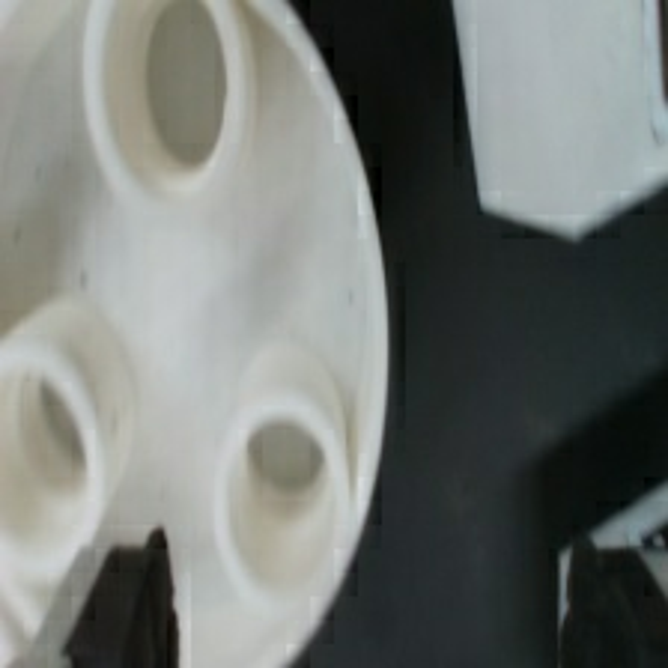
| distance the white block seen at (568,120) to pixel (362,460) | 6.1 centimeters |
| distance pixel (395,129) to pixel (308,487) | 6.3 centimeters |
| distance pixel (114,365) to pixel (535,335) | 11.8 centimeters |
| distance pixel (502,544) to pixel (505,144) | 7.4 centimeters |
